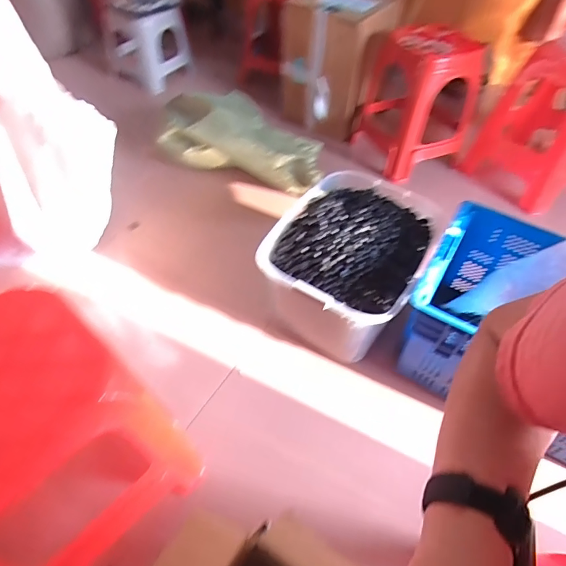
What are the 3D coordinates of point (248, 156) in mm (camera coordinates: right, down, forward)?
(-114, -419, 1400)

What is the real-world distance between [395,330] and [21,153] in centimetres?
96.8

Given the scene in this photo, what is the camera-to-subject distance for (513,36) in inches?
91.37

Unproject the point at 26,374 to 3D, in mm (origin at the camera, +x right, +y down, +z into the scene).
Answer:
(-339, 121, 558)

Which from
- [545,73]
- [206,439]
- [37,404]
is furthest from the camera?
[545,73]

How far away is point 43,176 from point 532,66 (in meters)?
1.600

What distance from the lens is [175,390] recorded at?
1115 mm

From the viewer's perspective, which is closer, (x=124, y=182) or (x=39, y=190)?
(x=39, y=190)

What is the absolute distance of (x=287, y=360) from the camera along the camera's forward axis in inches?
44.39

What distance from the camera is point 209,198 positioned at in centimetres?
146.7

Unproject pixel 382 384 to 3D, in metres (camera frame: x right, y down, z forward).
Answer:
(0.256, 0.261, 1.085)

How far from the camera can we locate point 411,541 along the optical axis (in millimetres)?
866

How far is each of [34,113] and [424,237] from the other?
0.946 meters

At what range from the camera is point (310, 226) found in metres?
1.063

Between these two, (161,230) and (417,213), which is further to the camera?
(161,230)

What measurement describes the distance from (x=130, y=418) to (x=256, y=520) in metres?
0.442

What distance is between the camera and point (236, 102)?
1404 mm

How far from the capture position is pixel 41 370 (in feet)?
1.850

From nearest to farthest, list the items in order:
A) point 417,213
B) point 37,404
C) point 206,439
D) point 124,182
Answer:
point 37,404, point 206,439, point 417,213, point 124,182

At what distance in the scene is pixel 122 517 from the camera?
72.3 cm

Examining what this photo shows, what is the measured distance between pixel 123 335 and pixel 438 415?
2.777 ft

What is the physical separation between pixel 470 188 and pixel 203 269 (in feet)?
3.522

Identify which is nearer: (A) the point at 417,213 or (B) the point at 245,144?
(A) the point at 417,213
